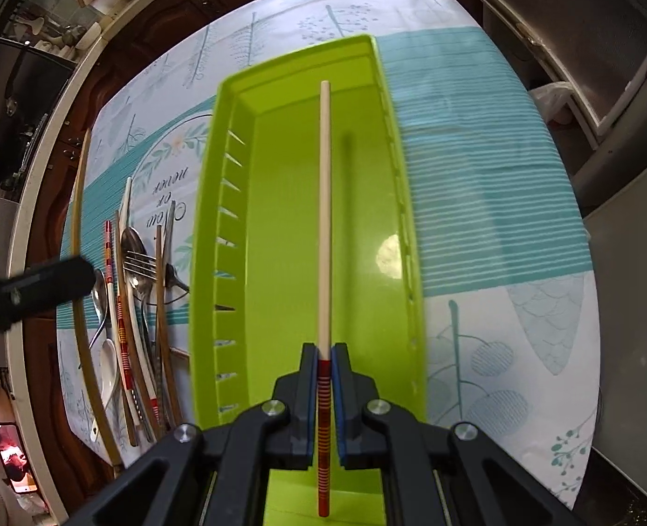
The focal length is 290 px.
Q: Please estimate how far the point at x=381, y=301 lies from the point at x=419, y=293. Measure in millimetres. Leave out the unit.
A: 49
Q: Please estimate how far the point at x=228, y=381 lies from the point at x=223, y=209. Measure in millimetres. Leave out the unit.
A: 106
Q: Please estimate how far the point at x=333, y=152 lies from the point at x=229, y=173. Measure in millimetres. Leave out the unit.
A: 71
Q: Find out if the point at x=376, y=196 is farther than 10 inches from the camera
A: no
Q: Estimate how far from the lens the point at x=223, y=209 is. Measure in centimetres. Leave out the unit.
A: 17.1
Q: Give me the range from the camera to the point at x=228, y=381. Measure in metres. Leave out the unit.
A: 0.153
